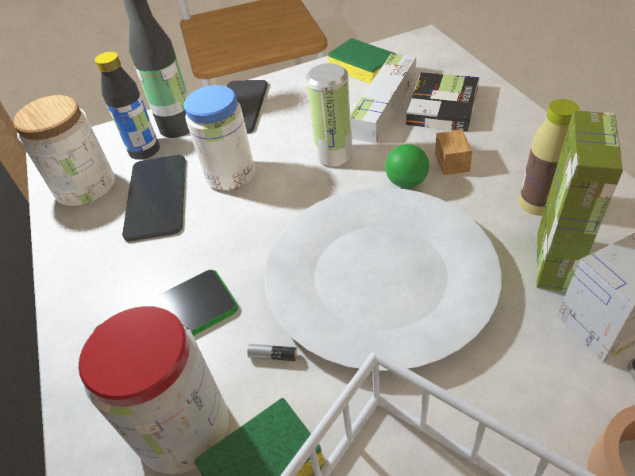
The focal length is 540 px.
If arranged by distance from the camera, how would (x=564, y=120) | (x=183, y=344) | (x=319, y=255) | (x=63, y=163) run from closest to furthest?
(x=183, y=344), (x=564, y=120), (x=319, y=255), (x=63, y=163)

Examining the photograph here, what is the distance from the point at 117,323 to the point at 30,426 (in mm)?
300

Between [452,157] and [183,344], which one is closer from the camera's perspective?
[183,344]

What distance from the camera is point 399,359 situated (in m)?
0.532

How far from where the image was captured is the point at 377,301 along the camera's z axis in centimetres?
59.6

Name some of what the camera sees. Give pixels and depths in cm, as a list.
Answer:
- bottle (545, 156): 60.4 cm
- jar (64, 150): 68.9 cm
- sponge (260, 446): 46.7 cm
- plate (382, 278): 61.8 cm

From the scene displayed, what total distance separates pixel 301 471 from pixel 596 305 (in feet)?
1.006

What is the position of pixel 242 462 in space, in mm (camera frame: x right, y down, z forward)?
(-63, 189, 459)

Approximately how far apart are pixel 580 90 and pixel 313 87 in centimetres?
189.5

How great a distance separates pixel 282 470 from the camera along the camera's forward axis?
451mm

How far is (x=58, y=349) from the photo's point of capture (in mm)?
599

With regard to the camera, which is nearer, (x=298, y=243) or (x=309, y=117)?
(x=298, y=243)

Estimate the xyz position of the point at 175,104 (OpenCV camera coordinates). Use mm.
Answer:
(-211, -199, 811)

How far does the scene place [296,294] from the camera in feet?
1.984

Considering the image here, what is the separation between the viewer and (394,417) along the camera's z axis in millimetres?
510

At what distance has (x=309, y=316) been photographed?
58.4 cm

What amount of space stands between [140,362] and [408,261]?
333 mm

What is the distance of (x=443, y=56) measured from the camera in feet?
3.072
